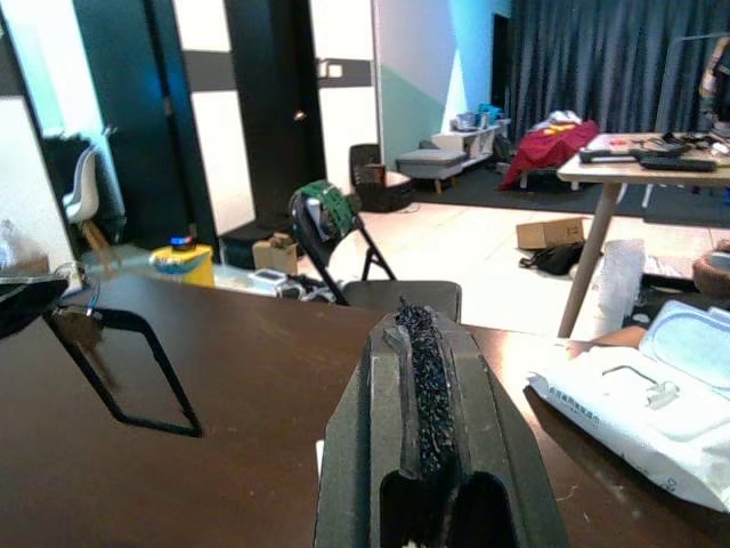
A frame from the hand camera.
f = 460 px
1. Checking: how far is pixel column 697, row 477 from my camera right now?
It's about 0.263 m away.
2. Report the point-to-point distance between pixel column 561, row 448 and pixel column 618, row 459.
roughly 0.036 m
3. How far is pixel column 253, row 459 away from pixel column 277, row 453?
0.018 m
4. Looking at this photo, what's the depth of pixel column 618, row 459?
Its depth is about 0.314 m.
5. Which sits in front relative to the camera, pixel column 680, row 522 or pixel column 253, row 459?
Pixel column 680, row 522 is closest.
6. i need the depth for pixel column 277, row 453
Roughly 0.344 m.
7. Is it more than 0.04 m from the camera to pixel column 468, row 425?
Yes.
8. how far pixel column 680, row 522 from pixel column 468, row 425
roughly 0.284 m
